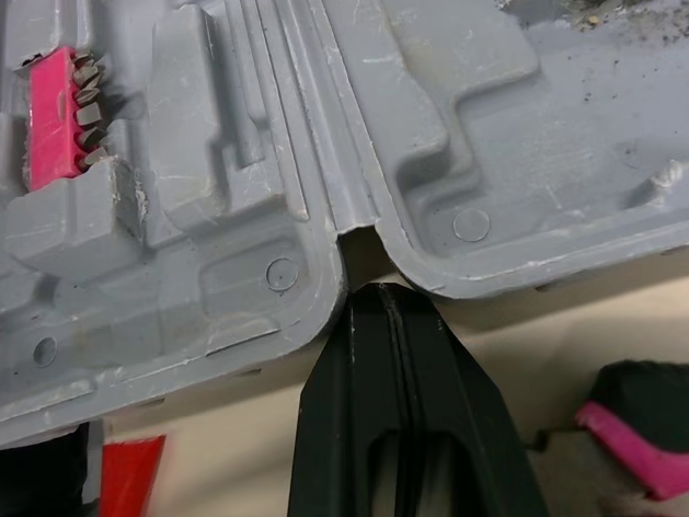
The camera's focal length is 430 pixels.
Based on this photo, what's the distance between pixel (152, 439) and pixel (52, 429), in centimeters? Approximately 2.3 centimeters.
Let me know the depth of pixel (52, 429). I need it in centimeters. Approximately 9.3 centimeters.
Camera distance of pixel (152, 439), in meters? Approximately 0.107 meters.
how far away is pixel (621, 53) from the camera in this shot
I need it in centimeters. Approximately 10.5 centimeters.
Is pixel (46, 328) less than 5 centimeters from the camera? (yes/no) No.
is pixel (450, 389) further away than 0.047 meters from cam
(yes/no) Yes.
